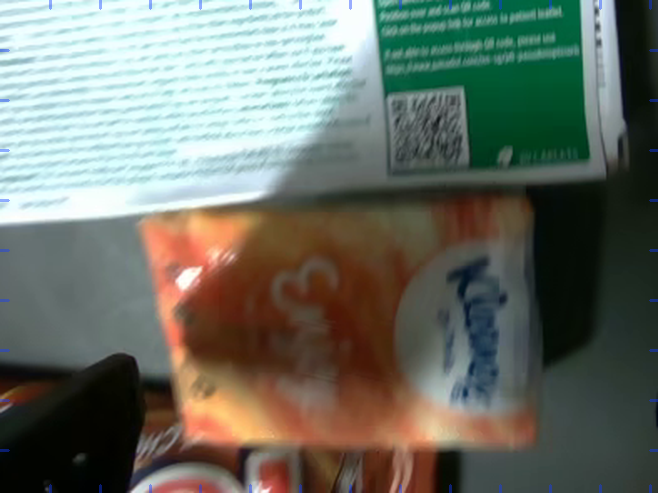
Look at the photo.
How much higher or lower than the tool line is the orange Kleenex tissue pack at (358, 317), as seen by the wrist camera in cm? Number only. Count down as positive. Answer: -0.8
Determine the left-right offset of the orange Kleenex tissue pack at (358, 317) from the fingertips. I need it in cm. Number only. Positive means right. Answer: -0.6
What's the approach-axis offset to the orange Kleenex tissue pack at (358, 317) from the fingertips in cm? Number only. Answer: 0.8
